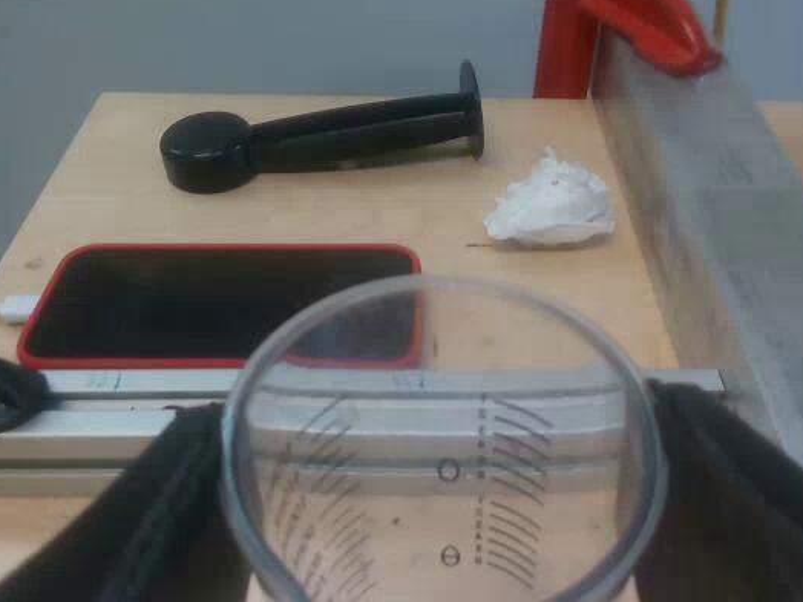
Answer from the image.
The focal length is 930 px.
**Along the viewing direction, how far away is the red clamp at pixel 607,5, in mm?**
462 mm

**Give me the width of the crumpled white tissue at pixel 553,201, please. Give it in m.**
0.048 m

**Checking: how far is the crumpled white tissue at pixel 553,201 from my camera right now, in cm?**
39.0 cm

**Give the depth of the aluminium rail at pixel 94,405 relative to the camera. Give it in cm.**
29.8 cm

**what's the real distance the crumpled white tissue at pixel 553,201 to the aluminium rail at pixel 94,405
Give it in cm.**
20.0 cm

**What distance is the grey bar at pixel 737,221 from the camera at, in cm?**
33.9 cm

